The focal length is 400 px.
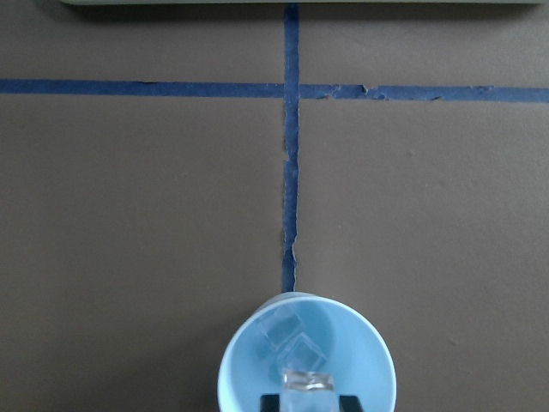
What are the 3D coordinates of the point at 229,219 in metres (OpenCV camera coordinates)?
(-0.030, 0.010, 0.259)

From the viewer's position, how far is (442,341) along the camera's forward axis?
0.838 ft

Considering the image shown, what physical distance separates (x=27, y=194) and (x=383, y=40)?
25.7 centimetres

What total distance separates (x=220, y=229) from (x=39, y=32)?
0.180m

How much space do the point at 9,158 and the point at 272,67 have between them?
0.183 m

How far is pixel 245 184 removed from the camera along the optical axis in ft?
0.854

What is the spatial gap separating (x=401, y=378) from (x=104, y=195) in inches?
8.86

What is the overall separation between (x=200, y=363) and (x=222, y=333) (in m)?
0.023

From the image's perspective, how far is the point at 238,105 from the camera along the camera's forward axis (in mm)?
264

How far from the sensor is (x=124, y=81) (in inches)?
10.38

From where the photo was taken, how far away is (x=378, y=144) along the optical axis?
0.865 feet

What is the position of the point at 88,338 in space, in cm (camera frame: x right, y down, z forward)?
(-11.9, 8.5, 25.2)

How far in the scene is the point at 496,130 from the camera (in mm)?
266

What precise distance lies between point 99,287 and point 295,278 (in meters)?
0.126

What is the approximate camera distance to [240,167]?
261 millimetres

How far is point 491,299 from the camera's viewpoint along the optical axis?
25.8 cm

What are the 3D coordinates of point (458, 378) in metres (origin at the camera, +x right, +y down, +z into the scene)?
(0.117, 0.112, 0.254)

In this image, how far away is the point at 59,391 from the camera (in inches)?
9.81
